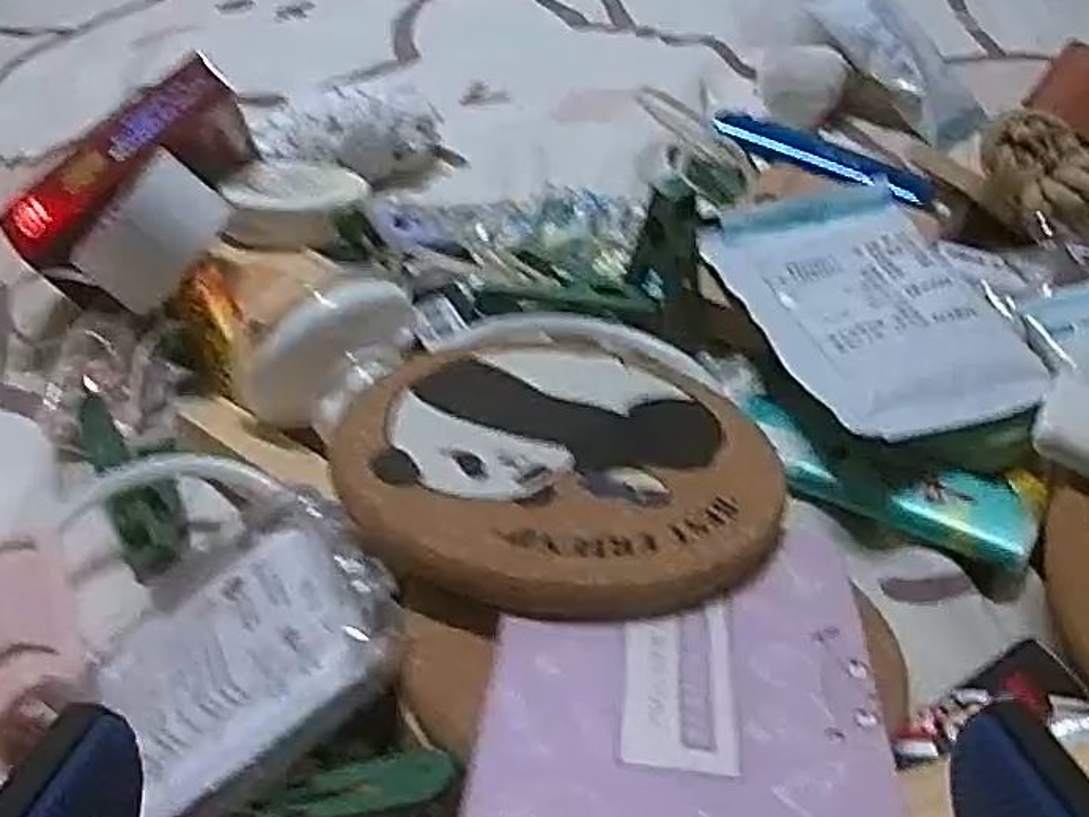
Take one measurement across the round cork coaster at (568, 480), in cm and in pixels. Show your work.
Actual size ≈ 9.4 cm
Opposite edges: (332, 478), (783, 484)
Apparent size = √((783 - 332)² + (484 - 478)²) = 451 px
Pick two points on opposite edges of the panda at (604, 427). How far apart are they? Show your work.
Actual size ≈ 7.5 cm
Opposite edges: (388, 425), (723, 429)
Apparent size = √((723 - 388)² + (429 - 425)²) = 335 px
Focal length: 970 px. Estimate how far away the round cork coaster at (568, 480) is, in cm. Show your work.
Depth = focal length · actual size / apparent size = 970 · 9.4 / 451 = 20.2 cm
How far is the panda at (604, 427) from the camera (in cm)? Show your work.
Depth = focal length · actual size / apparent size = 970 · 7.5 / 335 = 21.7 cm
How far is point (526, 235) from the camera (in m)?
0.301
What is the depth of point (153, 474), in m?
0.228
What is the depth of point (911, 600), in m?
0.208
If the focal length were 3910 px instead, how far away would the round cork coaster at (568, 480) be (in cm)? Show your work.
Depth = focal length · actual size / apparent size = 3910 · 9.4 / 451 = 81.5 cm
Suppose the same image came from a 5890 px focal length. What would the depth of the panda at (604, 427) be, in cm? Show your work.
Depth = focal length · actual size / apparent size = 5890 · 7.5 / 335 = 131.9 cm
